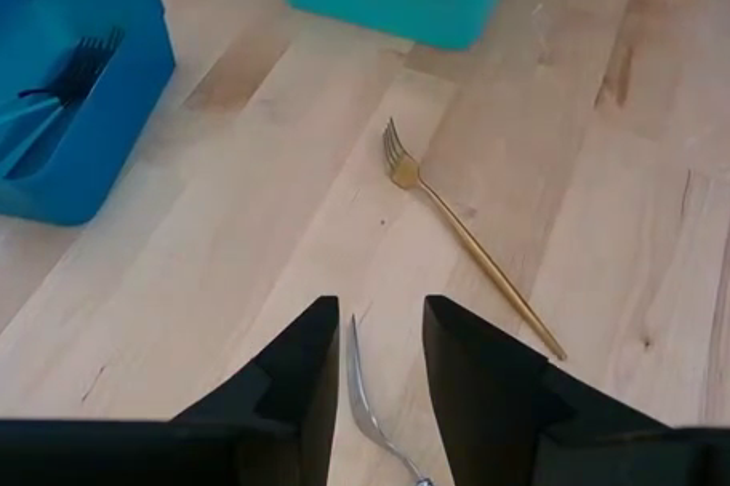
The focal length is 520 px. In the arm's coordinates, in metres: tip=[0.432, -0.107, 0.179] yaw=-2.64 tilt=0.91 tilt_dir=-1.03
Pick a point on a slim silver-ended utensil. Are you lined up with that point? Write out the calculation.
Slim silver-ended utensil: pixel (364, 408)
Where the gripper would land if lowered straight down: (371, 452)
Offset right in the picture ~ -0.003 m
Offset up in the picture ~ 0.021 m
Picture right, in the arm's axes = (cos(yaw), sin(yaw)) = (cos(-2.64), sin(-2.64)) = (-0.877, -0.481)
Picture up, in the arm's axes = (-sin(yaw), cos(yaw)) = (0.481, -0.877)
Move = offset right * picture right + offset up * picture up = -0.003 * (-0.877, -0.481) + 0.021 * (0.481, -0.877) = (0.013, -0.017) m
New position = tip + move = (0.432, -0.107) + (0.013, -0.017) = (0.445, -0.124) m
Distance to move = sqrt(0.013**2 + (-0.017)**2) = 0.021 m
Lined up (within 0.02 m)? 0.021 >= 0.02, so no
